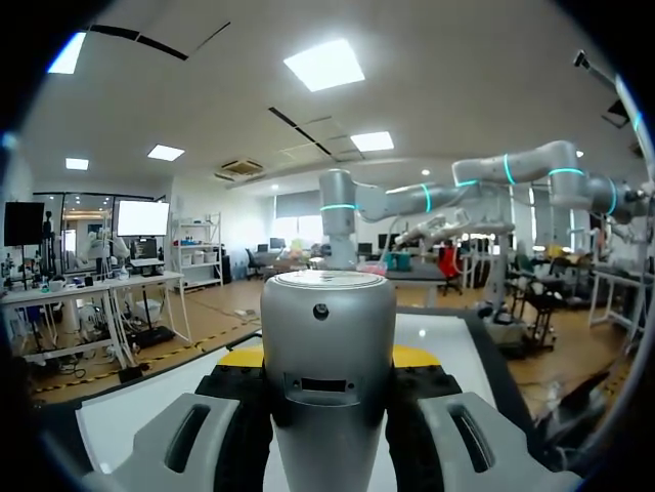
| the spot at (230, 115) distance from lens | 2.1 meters |
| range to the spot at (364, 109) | 2.2 meters |
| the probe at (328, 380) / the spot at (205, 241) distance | 5.4 meters |
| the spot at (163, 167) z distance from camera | 3.2 meters |
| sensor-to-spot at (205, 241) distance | 4.5 meters |
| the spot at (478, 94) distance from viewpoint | 1.5 meters |
